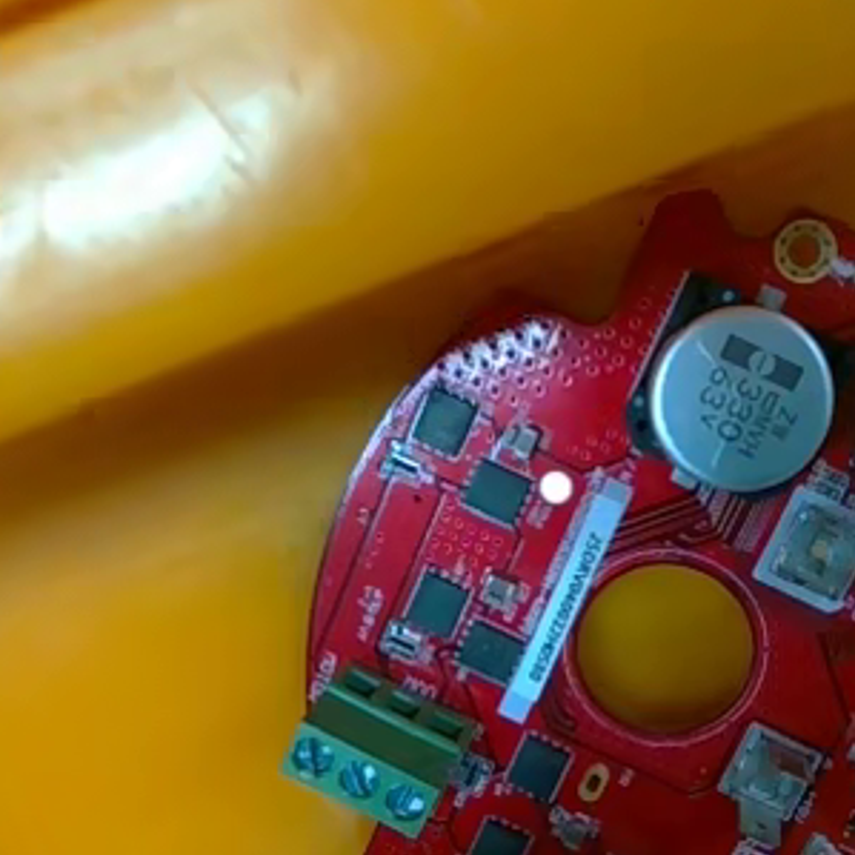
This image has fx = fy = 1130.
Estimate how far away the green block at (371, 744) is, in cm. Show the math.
Real span ≈ 1.5 cm
Edge pixels: (309, 713), (447, 782)
Apparent span = √((447 − 309)² + (782 − 713)²) = 154 px
Distance from the camera = focal length × real span ÷ apparent span = 1130 × 1.5 ÷ 154 = 11.0 cm
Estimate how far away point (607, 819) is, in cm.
12.1
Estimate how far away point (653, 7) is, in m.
0.11
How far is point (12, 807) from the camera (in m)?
0.13
